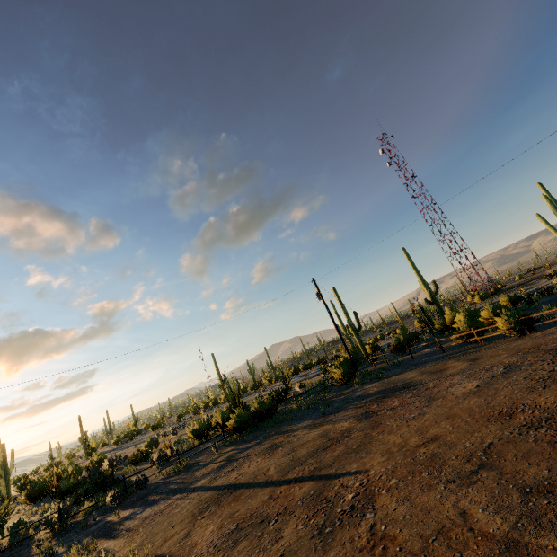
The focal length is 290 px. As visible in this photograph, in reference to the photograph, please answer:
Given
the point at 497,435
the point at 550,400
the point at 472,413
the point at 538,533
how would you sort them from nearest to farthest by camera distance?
the point at 538,533 < the point at 497,435 < the point at 550,400 < the point at 472,413

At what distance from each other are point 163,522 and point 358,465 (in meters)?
6.65

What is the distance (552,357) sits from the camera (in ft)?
30.4

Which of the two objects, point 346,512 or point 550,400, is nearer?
point 346,512

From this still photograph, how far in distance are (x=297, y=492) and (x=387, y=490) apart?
104 inches

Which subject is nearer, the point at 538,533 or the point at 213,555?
the point at 538,533

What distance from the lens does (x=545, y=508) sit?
3.75 meters

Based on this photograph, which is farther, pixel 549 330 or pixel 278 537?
pixel 549 330

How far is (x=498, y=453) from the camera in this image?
17.7 feet

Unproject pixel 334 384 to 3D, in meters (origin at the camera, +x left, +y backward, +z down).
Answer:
(-4.40, -22.67, 8.41)

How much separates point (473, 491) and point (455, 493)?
295 millimetres

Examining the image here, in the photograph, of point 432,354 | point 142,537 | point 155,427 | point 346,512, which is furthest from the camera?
point 155,427

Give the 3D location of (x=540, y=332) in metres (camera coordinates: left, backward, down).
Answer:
(-12.41, -13.81, 2.60)

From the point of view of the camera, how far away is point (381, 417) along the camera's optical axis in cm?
1053

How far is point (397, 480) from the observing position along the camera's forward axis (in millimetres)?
5850

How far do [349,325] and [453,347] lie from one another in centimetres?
1399

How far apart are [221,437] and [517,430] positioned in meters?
19.0

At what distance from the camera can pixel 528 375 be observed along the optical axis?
8499 millimetres

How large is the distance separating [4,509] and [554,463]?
1219 inches

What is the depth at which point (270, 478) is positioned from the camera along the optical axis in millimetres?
9040

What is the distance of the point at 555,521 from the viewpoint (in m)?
3.54

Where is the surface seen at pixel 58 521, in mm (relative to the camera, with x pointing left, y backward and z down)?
(10042, -13050, 11127)

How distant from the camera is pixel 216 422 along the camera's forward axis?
22580mm
